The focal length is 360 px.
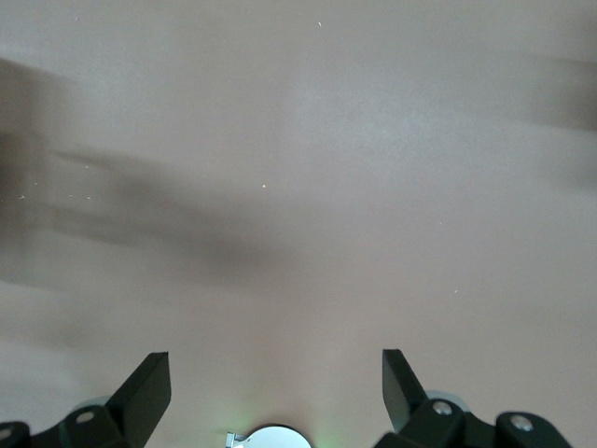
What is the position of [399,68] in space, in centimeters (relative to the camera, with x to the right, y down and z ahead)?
(16.0, -25.3, 58.0)

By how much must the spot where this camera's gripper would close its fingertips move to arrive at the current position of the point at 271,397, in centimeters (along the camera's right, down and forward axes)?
(-4.6, 27.6, 54.0)

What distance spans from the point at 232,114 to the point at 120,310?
0.42 meters

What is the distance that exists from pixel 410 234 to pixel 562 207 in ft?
0.85

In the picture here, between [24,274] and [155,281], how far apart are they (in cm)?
25.2

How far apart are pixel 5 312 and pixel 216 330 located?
41.4 centimetres

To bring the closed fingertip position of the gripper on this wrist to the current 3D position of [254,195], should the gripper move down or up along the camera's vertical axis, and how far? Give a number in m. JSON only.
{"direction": "up", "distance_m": 0.112}

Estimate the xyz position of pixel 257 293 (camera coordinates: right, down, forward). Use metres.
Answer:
(-0.079, 0.125, 0.663)

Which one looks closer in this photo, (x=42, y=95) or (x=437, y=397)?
(x=42, y=95)

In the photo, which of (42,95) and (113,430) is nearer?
(113,430)

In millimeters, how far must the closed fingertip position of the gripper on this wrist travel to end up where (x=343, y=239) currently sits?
483

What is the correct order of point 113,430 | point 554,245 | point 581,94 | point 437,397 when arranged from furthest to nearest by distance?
1. point 437,397
2. point 554,245
3. point 581,94
4. point 113,430

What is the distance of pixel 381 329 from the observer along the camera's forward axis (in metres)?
0.67

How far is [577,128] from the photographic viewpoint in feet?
1.92

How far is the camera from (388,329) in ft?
2.19

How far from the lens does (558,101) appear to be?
1.900 feet

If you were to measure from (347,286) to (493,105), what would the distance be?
38.8cm

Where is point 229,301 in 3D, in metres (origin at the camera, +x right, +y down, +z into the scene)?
(-0.131, 0.140, 0.668)

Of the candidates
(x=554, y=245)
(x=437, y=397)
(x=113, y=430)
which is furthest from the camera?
(x=437, y=397)

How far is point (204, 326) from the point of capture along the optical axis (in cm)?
68.0

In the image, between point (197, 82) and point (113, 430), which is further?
point (197, 82)

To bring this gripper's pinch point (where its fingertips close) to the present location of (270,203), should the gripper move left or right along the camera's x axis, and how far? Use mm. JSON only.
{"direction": "left", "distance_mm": 43}

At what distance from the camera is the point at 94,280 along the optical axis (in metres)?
0.67

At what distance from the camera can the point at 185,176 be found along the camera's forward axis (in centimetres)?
62.7

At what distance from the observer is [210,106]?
0.60 meters

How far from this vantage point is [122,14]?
57.9 cm

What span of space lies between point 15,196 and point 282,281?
506 mm
